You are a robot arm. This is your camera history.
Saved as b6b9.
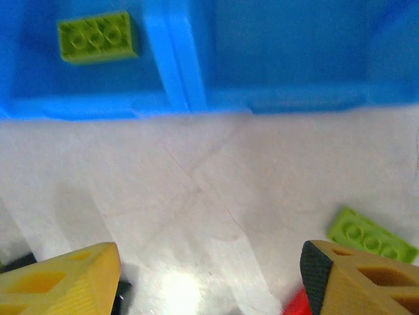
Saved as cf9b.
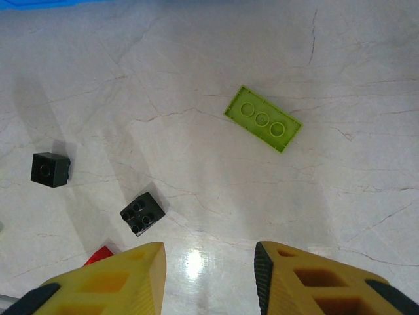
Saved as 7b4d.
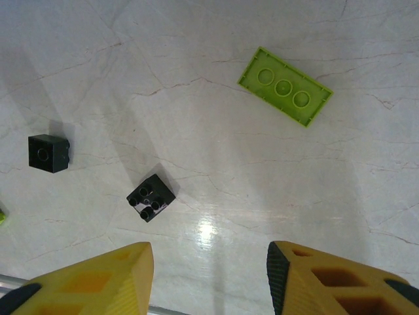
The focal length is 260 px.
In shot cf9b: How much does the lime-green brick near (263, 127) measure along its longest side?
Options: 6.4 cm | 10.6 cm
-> 6.4 cm
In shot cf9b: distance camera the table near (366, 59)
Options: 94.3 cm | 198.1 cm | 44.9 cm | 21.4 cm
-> 21.4 cm
